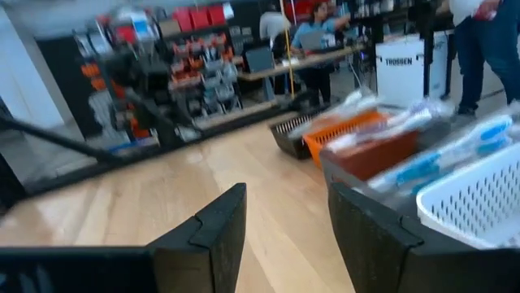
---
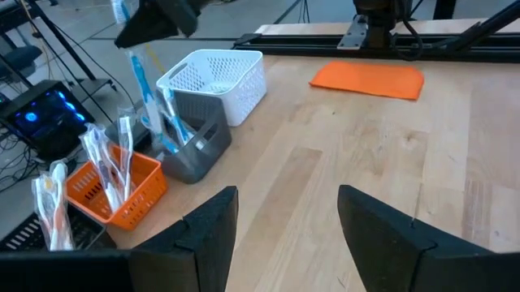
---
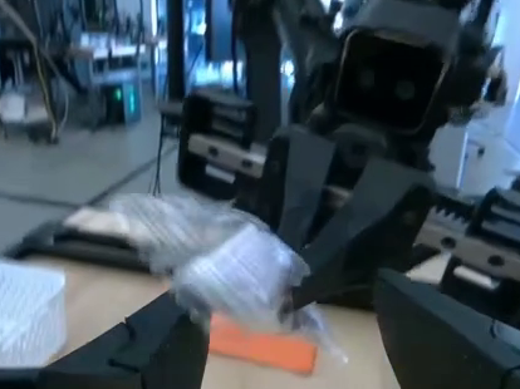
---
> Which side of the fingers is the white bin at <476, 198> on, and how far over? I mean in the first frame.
Roughly 19.4 centimeters right.
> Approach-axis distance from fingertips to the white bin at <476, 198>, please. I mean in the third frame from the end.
Estimated 11.9 centimeters.
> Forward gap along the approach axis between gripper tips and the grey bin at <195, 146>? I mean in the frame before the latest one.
28.0 centimeters ahead.
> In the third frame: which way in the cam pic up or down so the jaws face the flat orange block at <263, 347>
Shift down, then it points at the flat orange block at <263, 347>.
